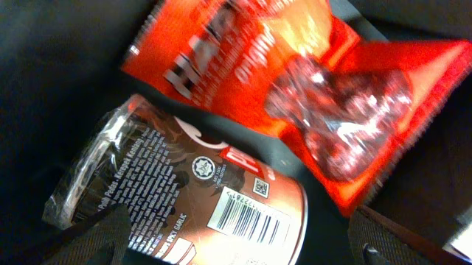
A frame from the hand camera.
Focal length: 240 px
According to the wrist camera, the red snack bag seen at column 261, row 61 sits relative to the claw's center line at 5.3cm up.
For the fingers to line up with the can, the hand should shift 0.8cm left.
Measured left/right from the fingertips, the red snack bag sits 1.2cm right.
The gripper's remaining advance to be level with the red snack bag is 4.0cm.
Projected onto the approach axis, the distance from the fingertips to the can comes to 0.9cm.
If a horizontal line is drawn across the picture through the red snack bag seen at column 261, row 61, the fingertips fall below it.
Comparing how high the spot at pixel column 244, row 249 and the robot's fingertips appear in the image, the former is lower.
